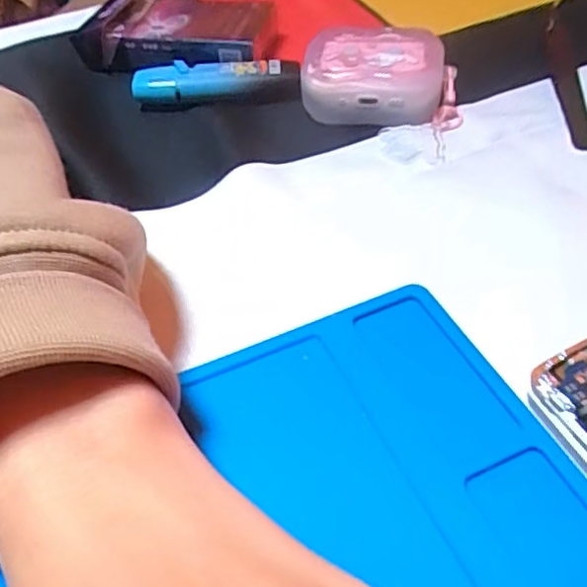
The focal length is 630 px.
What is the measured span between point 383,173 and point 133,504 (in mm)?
181

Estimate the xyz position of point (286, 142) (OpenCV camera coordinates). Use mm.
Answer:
(-4, -77, 321)

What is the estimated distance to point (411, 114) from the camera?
0.286m

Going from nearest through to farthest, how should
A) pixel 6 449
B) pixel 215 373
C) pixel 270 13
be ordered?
pixel 6 449 < pixel 215 373 < pixel 270 13

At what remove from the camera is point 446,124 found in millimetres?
286

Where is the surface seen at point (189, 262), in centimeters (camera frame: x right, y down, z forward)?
(-5.1, -1.5, 30.5)

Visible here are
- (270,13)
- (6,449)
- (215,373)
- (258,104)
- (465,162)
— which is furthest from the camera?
(270,13)

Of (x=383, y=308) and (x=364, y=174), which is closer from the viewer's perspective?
(x=383, y=308)

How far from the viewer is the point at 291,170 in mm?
279

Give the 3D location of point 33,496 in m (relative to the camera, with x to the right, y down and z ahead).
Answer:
(-0.057, 0.044, 0.137)

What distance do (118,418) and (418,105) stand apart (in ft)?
0.667

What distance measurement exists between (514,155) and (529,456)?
14.7cm

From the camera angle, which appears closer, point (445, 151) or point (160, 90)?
point (445, 151)

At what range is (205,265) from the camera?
0.308 m

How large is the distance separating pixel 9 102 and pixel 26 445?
144 millimetres

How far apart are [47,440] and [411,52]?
23.1 centimetres

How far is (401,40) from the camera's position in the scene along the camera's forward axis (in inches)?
11.63

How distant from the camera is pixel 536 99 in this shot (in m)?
0.297

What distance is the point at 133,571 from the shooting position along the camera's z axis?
4.71 inches

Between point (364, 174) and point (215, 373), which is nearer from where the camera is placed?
point (215, 373)

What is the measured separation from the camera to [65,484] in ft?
0.449

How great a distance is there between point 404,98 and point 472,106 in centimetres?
3.7

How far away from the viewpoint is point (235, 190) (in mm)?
274
